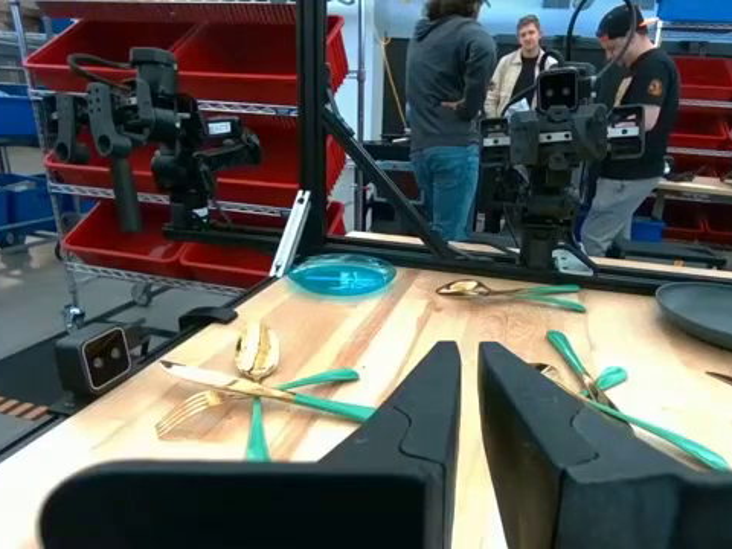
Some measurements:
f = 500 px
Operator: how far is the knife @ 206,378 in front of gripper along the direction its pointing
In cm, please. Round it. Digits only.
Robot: 26
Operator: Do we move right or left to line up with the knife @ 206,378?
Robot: left
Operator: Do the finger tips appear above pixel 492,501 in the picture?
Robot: yes
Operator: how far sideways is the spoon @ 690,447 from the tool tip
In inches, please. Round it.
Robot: 8 right
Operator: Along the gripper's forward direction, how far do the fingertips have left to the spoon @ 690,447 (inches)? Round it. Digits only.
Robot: 8
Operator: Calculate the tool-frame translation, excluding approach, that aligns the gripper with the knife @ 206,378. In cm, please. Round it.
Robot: 19 left, 17 down
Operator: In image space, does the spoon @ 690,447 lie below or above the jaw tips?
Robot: below
